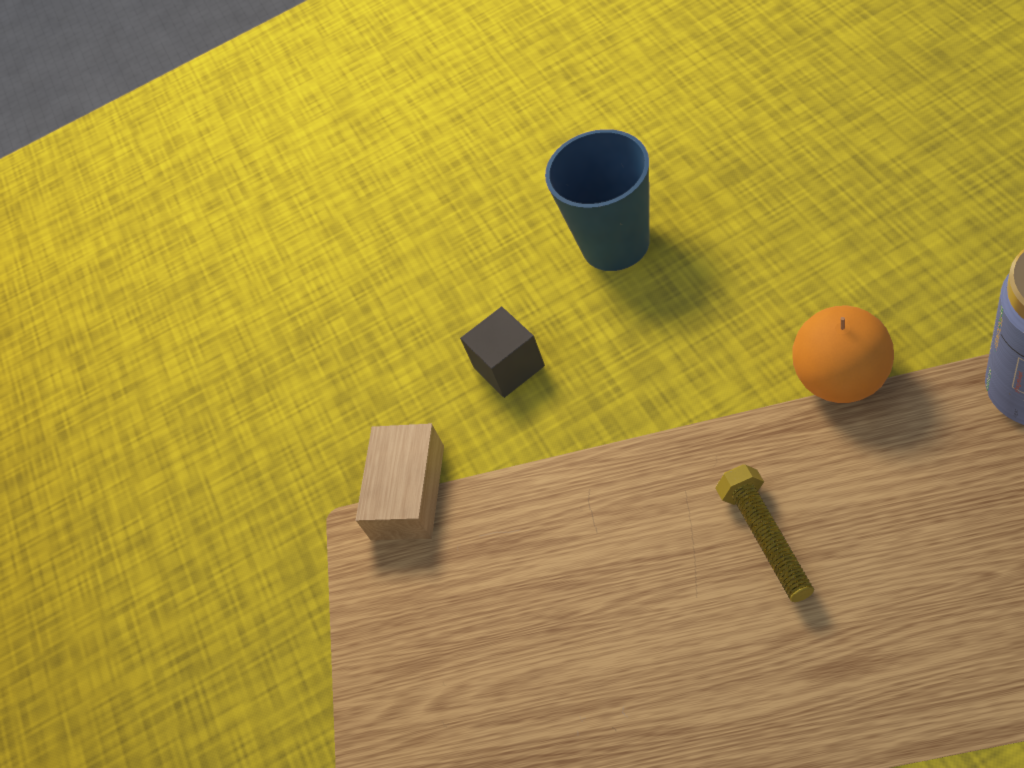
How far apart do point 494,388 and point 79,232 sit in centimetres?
44.1

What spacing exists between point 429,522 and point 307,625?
0.338 feet

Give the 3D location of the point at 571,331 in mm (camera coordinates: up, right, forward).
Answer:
(38, 43, 830)

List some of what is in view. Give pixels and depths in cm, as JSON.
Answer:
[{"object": "bolt", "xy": [764, 529], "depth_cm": 69.0}, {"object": "cup", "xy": [599, 180], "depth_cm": 84.7}]

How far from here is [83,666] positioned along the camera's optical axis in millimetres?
771

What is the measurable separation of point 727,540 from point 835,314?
0.512 ft

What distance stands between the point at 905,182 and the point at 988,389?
0.191m

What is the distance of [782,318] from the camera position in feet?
2.604

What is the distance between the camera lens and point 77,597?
0.802 meters

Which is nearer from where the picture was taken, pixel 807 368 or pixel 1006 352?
pixel 1006 352

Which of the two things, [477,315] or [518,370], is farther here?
[477,315]

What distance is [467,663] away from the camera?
2.322ft

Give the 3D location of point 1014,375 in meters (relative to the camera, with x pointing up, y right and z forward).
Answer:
(0.005, 0.293, 0.672)

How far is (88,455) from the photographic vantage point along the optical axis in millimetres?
871

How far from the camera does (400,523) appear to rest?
0.746 meters

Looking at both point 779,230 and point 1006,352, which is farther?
point 779,230

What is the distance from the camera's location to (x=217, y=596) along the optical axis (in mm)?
776

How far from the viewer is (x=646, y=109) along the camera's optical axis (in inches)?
36.84
